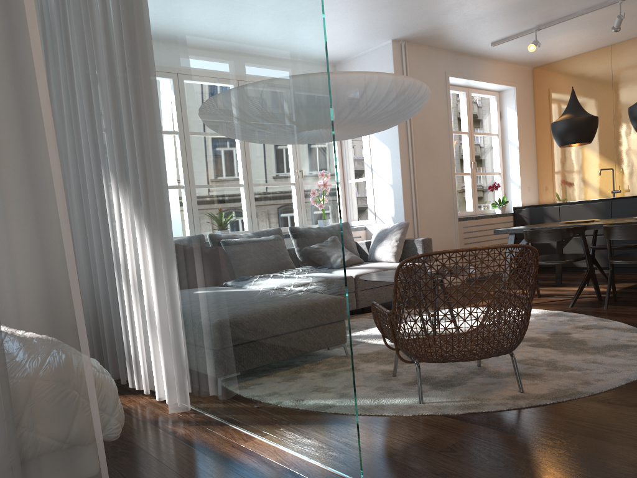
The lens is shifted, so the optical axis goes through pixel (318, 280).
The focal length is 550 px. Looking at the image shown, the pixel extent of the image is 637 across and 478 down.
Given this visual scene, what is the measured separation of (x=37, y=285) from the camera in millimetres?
1190

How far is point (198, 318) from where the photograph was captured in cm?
262

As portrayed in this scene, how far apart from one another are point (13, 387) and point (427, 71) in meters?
6.04

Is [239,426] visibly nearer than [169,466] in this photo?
No

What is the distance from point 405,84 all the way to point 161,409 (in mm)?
2175

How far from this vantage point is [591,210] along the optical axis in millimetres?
6637

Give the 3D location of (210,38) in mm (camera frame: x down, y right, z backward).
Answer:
(-971, -433, -2208)

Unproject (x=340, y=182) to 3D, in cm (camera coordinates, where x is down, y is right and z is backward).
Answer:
(-120, 27, -678)

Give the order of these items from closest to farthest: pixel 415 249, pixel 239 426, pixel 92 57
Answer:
pixel 239 426 < pixel 92 57 < pixel 415 249

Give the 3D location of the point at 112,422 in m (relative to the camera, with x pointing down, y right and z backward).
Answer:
(0.44, -0.64, -1.71)

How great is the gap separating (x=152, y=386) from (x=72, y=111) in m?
1.74

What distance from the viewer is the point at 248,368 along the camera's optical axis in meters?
2.32

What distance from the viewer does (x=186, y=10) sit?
91.6 inches

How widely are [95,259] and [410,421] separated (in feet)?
7.28

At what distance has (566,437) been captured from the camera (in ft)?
6.75

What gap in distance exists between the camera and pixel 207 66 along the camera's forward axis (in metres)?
2.26

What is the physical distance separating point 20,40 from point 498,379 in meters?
2.46

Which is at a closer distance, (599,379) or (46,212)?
(46,212)

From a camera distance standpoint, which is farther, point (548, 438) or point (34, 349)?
point (548, 438)

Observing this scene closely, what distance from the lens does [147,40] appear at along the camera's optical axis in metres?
2.47

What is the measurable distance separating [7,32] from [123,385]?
2.57m

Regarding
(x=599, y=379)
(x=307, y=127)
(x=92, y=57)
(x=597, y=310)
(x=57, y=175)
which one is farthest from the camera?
(x=597, y=310)

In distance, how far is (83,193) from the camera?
3.41 metres
